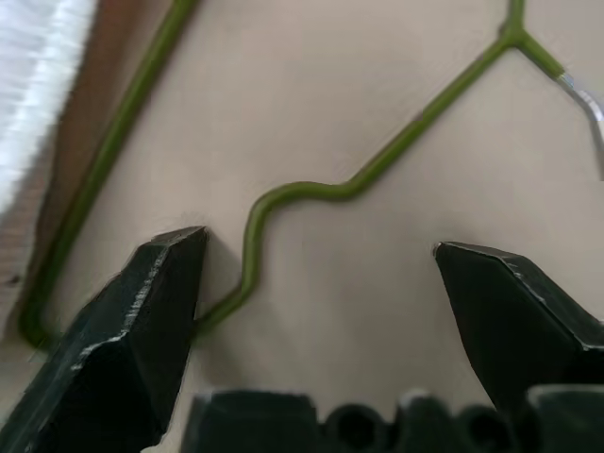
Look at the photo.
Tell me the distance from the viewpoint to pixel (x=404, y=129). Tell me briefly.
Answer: In this image, the depth of pixel (x=404, y=129) is roughly 10.7 cm.
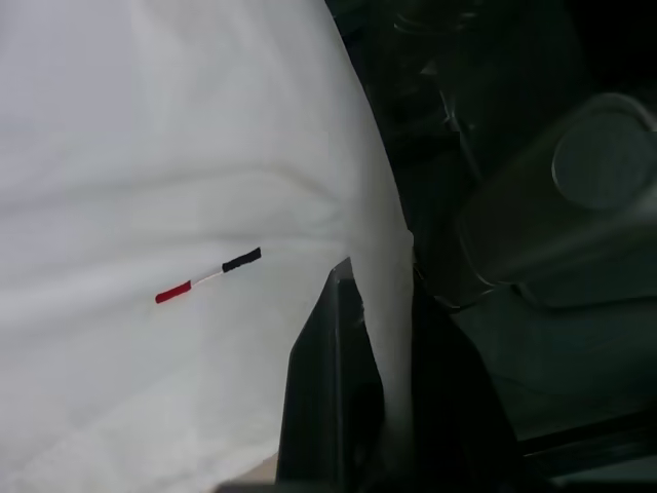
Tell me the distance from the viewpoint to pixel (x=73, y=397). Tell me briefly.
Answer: In this image, the depth of pixel (x=73, y=397) is roughly 17.9 cm.
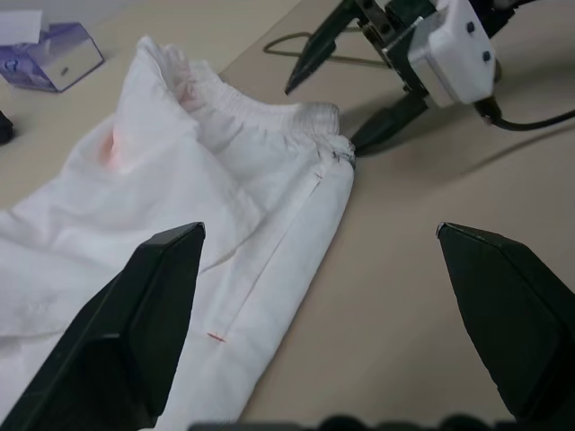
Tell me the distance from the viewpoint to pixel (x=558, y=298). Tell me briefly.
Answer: In this image, the depth of pixel (x=558, y=298) is roughly 6.3 cm.
